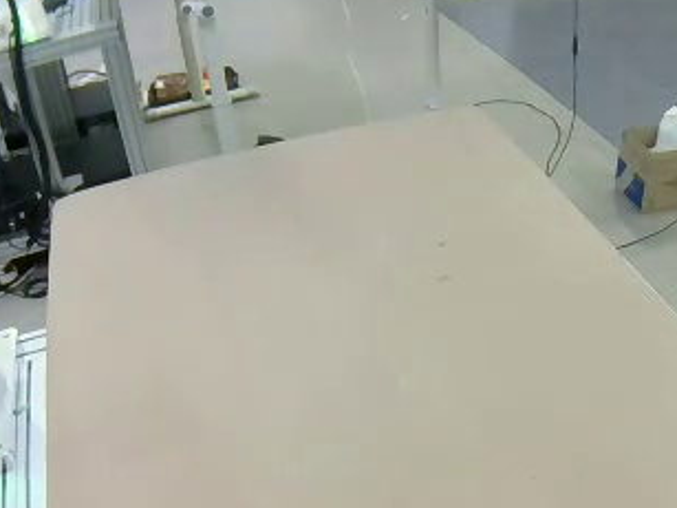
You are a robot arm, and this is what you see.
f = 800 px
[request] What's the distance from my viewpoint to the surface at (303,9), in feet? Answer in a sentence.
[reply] The depth at the surface at (303,9) is 14.7 feet.
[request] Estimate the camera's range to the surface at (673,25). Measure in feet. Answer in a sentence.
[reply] In this image, the depth of the surface at (673,25) is roughly 12.8 feet.
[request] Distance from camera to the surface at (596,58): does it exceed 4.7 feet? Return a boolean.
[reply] true
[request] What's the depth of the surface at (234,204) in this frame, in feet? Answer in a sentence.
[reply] From the lens, the surface at (234,204) is about 3.2 feet away.
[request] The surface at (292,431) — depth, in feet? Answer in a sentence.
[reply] The camera's distance to the surface at (292,431) comes out to 2.1 feet.
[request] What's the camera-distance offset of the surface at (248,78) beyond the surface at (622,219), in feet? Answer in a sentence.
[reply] The surface at (248,78) is more remote from the camera than the surface at (622,219) by 4.2 feet.
